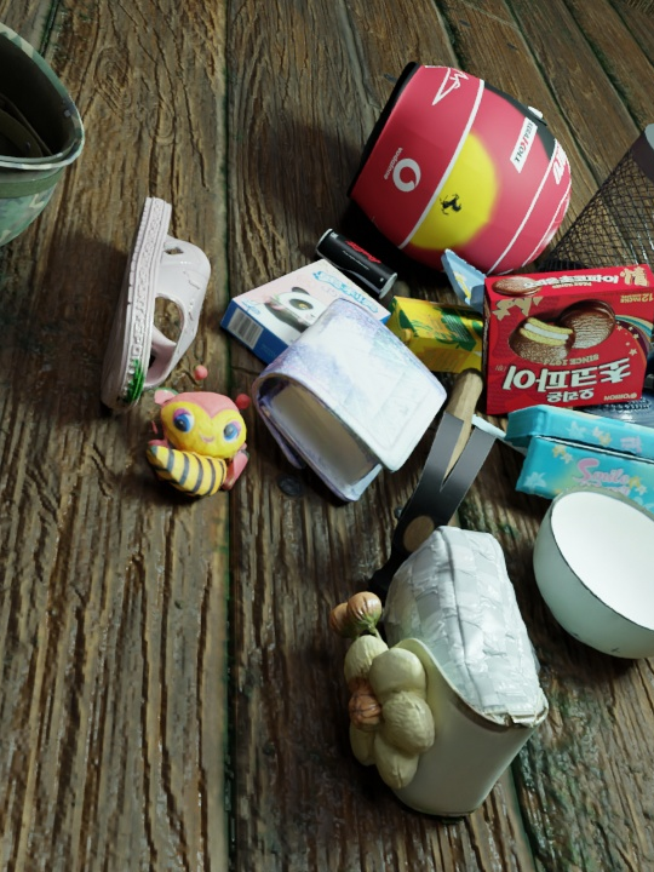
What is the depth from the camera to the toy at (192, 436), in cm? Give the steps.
Edges: (198, 390), (198, 498)
Actual span parallel to the image plane ≈ 7.7 cm
Span in the image = 498 - 390 = 108 px
Focal length ≈ 1110 px
Distance = focal length * actual span / span in the image = 1110 * 7.7 / 108 = 79.1 cm
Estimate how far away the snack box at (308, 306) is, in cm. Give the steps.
Edges: (221, 326), (389, 313)
Actual span parallel to the image plane ≈ 15.1 cm
Span in the image = sqrt((389 - 221)^2 + (326 - 313)^2) = 169 px
Distance = focal length * actual span / span in the image = 1110 * 15.1 / 169 = 99.2 cm
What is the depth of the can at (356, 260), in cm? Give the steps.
Edges: (318, 239), (392, 295)
Actual span parallel to the image plane ≈ 9.3 cm
Span in the image = sqrt((392 - 318)^2 + (295 - 239)^2) = 93 px
Distance = focal length * actual span / span in the image = 1110 * 9.3 / 93 = 111.0 cm
